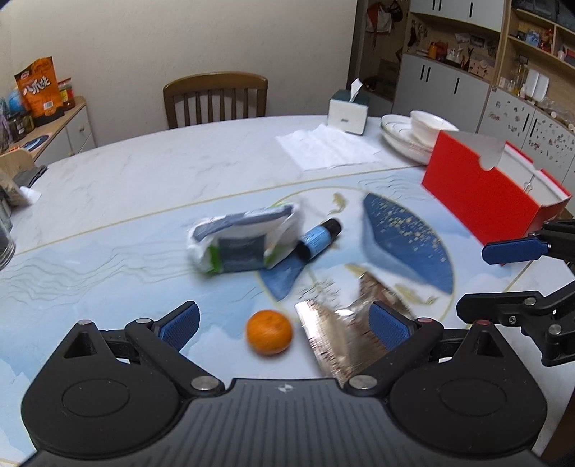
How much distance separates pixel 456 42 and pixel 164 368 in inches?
117.41

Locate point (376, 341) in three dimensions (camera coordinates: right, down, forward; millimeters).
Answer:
(71, 78, 188)

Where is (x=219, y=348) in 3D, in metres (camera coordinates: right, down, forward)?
(-0.055, 0.091, 0.208)

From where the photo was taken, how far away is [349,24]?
1.02 m

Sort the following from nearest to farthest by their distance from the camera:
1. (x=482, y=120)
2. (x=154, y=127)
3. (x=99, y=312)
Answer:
(x=99, y=312), (x=154, y=127), (x=482, y=120)

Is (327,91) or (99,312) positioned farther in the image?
(327,91)

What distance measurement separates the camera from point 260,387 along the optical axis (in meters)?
0.06

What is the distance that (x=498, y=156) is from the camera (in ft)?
1.50

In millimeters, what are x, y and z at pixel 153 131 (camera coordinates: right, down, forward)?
(-605, -498, 1067)

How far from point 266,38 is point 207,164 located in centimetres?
95.7

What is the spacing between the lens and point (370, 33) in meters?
2.29

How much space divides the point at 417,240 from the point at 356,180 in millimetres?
146

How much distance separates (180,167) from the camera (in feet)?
1.37

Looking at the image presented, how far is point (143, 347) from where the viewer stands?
0.07 m

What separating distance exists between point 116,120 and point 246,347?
1202mm

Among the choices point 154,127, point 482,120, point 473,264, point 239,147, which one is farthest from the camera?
point 482,120

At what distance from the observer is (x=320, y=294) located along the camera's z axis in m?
0.26

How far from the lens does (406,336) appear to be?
3.91 inches

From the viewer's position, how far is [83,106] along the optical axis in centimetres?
78.5

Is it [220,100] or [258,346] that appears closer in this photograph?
[258,346]

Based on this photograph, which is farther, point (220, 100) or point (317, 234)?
point (220, 100)

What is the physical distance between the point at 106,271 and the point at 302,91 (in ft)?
4.22

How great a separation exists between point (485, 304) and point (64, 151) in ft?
3.30
